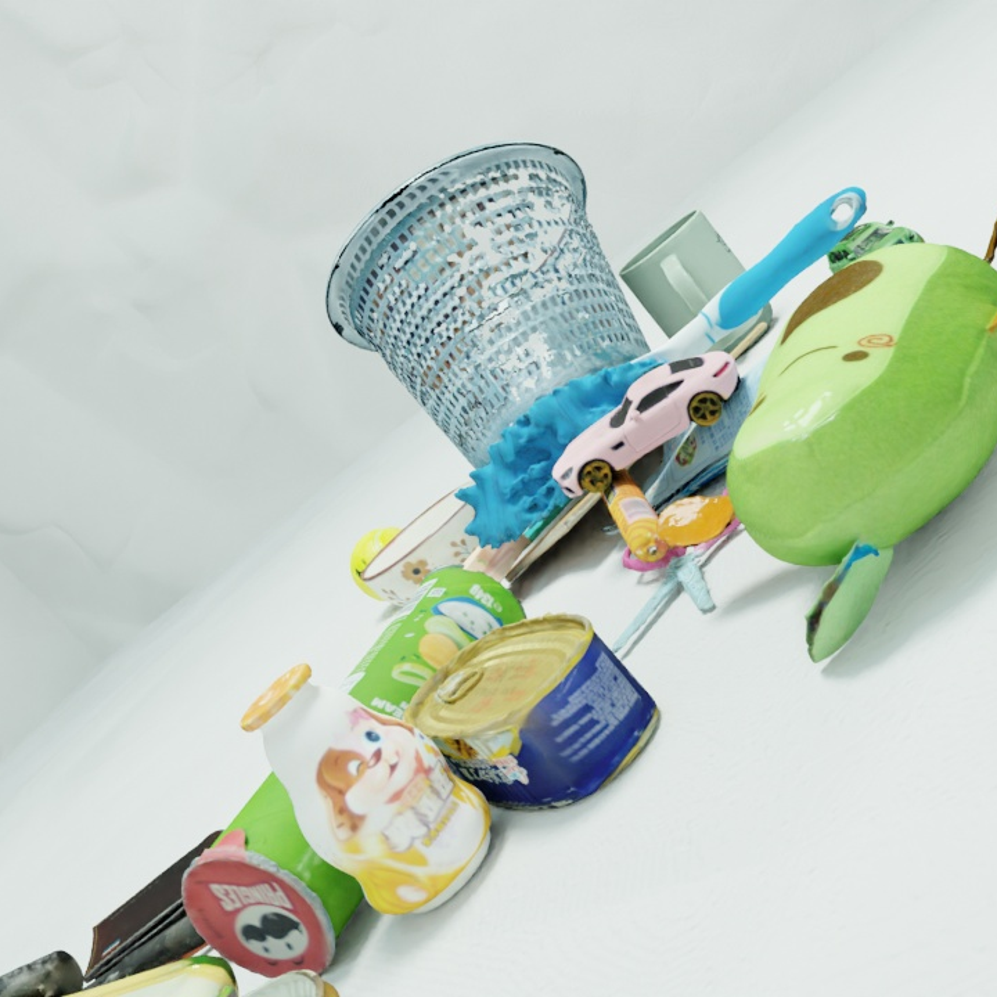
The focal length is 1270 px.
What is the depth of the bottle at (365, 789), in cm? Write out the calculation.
Edge pixels: (264, 691), (462, 888)
Real size parallel to the image plane ≈ 11.3 cm
Size in the image = sqrt((462 - 264)^2 + (888 - 691)^2) = 279 px
Distance from the camera = focal length * real size / size in the image = 1270 * 11.3 / 279 = 51.4 cm
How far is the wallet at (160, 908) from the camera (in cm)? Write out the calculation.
Edge pixels: (220, 831), (88, 987)
Real size parallel to the image plane ≈ 12.0 cm
Size in the image = sqrt((220 - 88)^2 + (987 - 831)^2) = 204 px
Distance from the camera = focal length * real size / size in the image = 1270 * 12.0 / 204 = 74.7 cm
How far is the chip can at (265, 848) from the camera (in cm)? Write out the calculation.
Edge pixels: (462, 565), (238, 966)
Real size parallel to the image plane ≈ 22.6 cm
Size in the image = sqrt((462 - 238)^2 + (966 - 565)^2) = 459 px
Distance from the camera = focal length * real size / size in the image = 1270 * 22.6 / 459 = 62.5 cm
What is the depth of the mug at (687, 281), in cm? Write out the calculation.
Edge pixels: (651, 242), (737, 349)
Real size parallel to the image plane ≈ 10.7 cm
Size in the image = sqrt((737 - 651)^2 + (349 - 242)^2) = 137 px
Distance from the camera = focal length * real size / size in the image = 1270 * 10.7 / 137 = 99.2 cm
